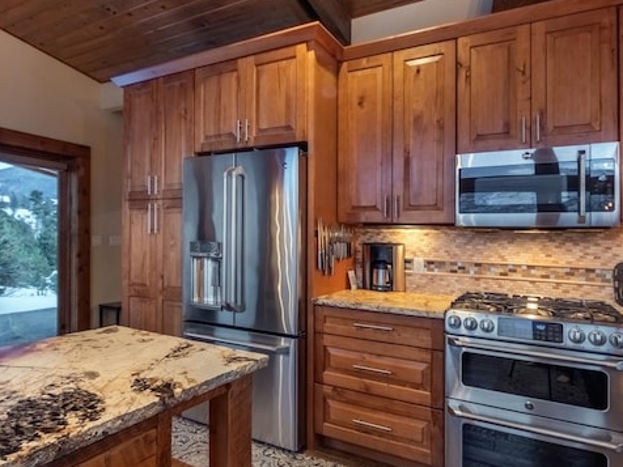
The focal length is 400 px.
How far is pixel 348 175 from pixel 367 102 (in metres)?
0.50

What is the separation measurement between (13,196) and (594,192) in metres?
4.78

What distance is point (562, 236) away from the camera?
7.54 ft

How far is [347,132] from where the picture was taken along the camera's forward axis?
8.76 feet

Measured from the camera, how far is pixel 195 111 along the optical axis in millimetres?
2967

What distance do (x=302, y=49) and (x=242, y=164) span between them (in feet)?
2.67

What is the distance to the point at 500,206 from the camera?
2137 millimetres

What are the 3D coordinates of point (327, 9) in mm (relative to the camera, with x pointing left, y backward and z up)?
(-126, -2837, 1613)

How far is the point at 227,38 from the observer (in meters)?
3.48

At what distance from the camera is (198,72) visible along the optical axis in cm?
295

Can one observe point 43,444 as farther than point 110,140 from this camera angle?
No

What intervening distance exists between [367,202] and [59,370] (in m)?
1.89

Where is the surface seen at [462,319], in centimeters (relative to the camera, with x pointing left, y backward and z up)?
(-77, -196, -43)

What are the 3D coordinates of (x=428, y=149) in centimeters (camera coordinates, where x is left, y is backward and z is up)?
(-73, -240, 52)

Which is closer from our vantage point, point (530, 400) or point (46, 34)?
point (530, 400)

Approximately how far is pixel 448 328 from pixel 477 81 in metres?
1.43

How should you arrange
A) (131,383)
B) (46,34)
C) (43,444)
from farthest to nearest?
(46,34) → (131,383) → (43,444)

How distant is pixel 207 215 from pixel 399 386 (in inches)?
65.1

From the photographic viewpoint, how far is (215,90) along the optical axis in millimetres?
2879

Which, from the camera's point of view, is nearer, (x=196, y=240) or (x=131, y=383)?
(x=131, y=383)

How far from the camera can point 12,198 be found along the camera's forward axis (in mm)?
4018

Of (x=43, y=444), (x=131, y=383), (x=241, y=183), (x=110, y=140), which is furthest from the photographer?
(x=110, y=140)

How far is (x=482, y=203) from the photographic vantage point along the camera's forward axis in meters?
2.19
